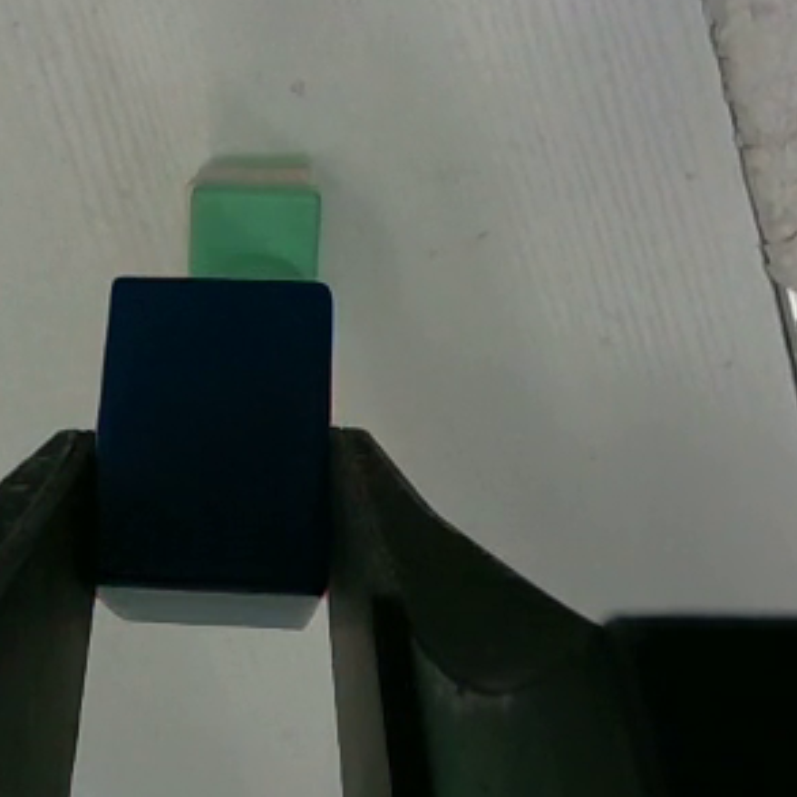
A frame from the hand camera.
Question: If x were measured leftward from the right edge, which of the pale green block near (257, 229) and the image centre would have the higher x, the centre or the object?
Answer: the object

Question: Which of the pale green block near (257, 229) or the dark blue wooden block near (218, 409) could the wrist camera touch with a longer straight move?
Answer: the pale green block

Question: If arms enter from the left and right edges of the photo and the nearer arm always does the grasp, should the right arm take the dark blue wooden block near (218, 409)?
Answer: no

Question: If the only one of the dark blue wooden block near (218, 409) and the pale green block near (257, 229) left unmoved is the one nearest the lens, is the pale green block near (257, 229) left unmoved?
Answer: no

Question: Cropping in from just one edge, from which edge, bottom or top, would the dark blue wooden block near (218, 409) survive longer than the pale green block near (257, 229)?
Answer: top

